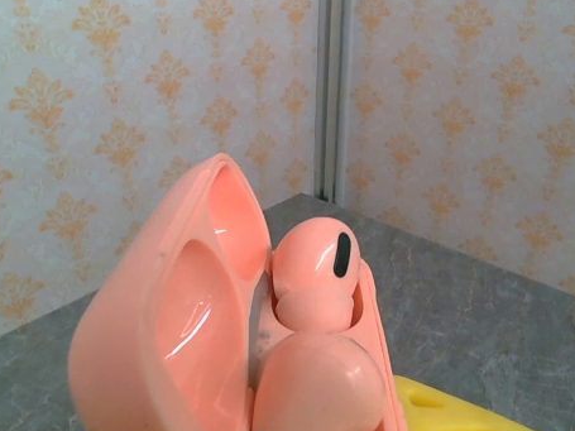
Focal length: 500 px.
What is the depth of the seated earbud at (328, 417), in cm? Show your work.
Actual size ≈ 1.5 cm
Endpoints: (254, 410), (379, 423)
Apparent size = sqrt((379 - 254)^2 + (423 - 410)^2) = 126 px
Distance = focal length * actual size / apparent size = 500 * 1.5 / 126 = 6.0 cm
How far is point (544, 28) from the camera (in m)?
0.56
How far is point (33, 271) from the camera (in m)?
0.51
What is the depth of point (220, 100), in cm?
63.0
